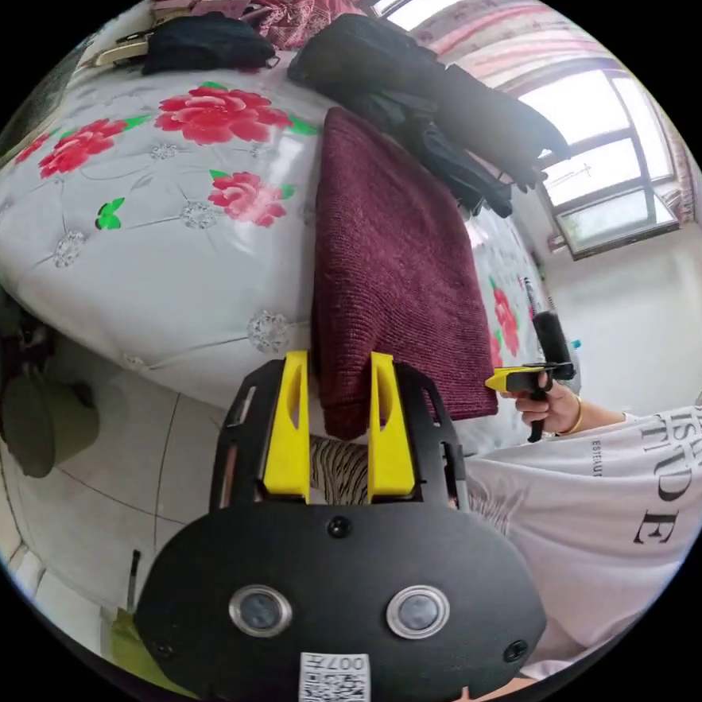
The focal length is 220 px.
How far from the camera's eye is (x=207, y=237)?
139 millimetres

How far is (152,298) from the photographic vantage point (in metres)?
0.112

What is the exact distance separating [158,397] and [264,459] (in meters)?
0.978

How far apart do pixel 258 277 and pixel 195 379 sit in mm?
90

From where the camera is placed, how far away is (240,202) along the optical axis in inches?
6.38

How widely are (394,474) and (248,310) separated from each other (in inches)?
5.56

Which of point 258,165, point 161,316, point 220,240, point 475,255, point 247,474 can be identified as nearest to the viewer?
point 247,474

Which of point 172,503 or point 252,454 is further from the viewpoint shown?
point 172,503

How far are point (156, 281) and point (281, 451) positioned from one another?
0.471ft

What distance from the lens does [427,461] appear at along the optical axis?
68 millimetres

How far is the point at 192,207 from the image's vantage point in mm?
134

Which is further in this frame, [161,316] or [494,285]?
[494,285]

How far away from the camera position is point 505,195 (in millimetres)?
457

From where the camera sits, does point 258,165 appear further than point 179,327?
Yes

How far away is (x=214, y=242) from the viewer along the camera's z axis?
0.141 meters

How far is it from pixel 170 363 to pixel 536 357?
3.503ft

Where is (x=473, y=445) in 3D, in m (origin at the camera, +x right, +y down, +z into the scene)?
(0.195, 0.148, 0.305)

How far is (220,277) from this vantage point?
14.1 cm

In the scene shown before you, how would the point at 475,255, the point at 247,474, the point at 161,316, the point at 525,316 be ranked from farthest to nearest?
the point at 525,316, the point at 475,255, the point at 161,316, the point at 247,474

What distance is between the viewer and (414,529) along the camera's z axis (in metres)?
0.045

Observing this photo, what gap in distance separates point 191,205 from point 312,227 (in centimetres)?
11.7

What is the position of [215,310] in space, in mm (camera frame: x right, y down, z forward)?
(-94, -29, 137)

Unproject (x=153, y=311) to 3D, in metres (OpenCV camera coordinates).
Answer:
(-0.131, -0.027, 0.113)
